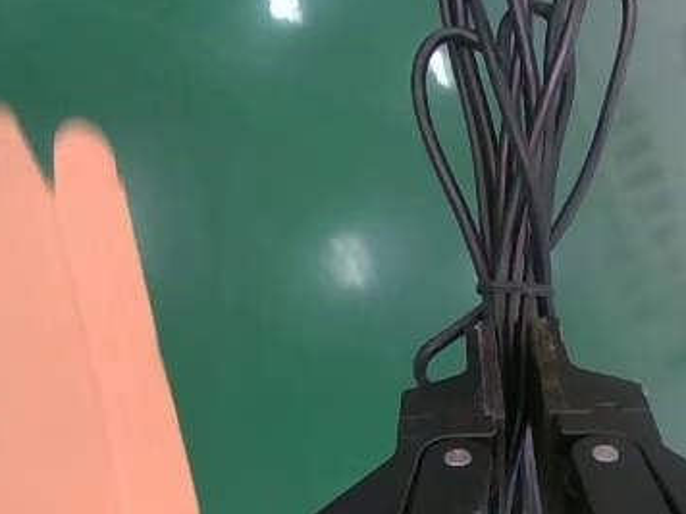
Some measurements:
depth at pixel (x=166, y=493) ... 523 mm.
Distance (pixel (x=369, y=497), pixel (x=27, y=166)) ... 479 mm.
pixel (x=27, y=166) depth (from camera) ... 538 mm.
viewer distance to pixel (x=369, y=497) ... 105 mm.
foreground pick, pixel (x=41, y=230) vs pixel (x=276, y=276) ... Pixel (x=41, y=230).
more remote of pixel (x=421, y=407) and pixel (x=126, y=489) ... Pixel (x=126, y=489).
